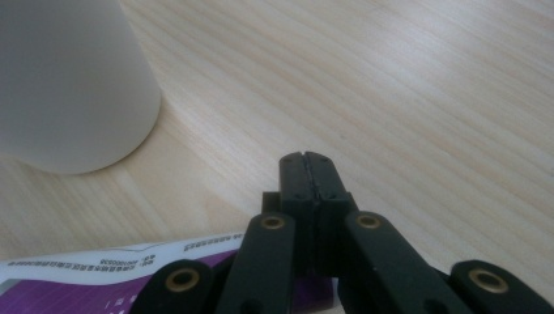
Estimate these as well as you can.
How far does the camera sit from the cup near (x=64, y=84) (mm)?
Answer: The depth of the cup near (x=64, y=84) is 92 mm.
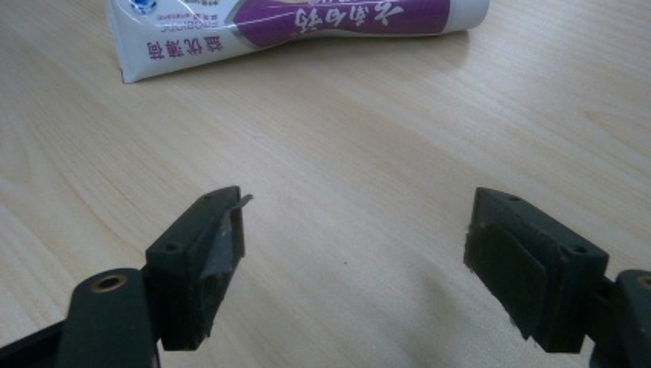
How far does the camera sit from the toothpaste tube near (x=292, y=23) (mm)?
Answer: The depth of the toothpaste tube near (x=292, y=23) is 164 mm.
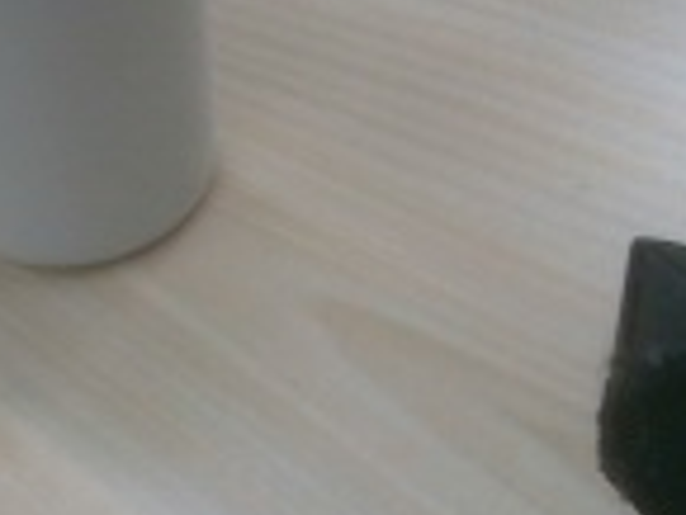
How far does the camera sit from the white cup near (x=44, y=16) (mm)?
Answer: The depth of the white cup near (x=44, y=16) is 184 mm.
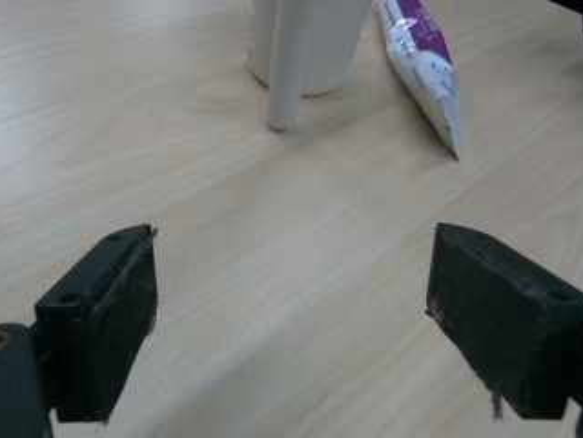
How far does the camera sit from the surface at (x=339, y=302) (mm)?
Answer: The depth of the surface at (x=339, y=302) is 171 mm.
